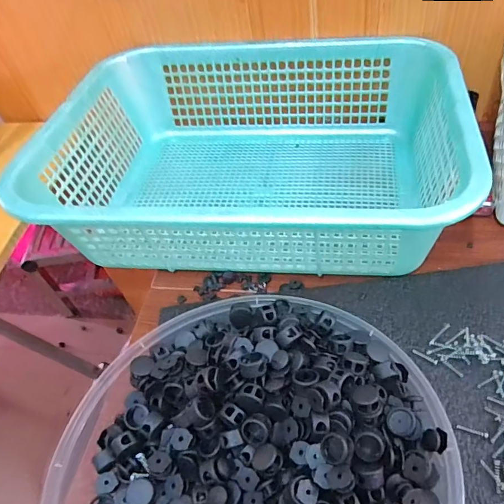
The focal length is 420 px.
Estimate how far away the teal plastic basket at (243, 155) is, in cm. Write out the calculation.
Edges: (1, 173), (493, 176)
Real span ≈ 49.8 cm
Apparent span = √((493 - 1)² + (176 - 173)²) = 492 px
Distance = focal length · real span / apparent span = 420 · 49.8 / 492 = 42.5 cm
